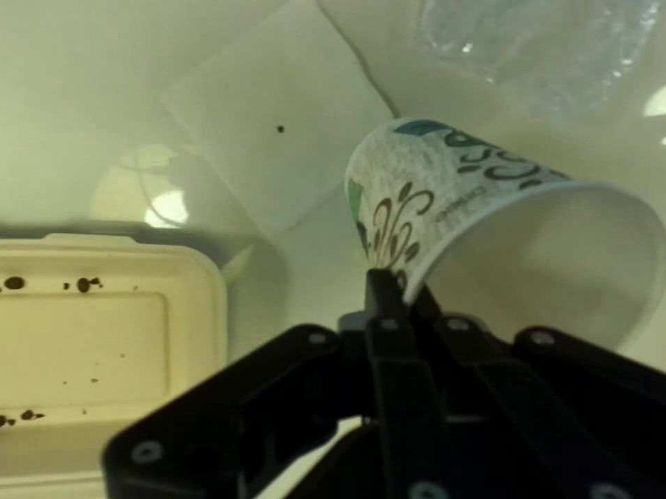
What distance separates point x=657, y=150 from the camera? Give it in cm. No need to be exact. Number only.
43

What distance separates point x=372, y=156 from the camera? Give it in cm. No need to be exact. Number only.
22

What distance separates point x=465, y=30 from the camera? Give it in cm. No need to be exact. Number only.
37

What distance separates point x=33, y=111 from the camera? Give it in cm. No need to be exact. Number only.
31

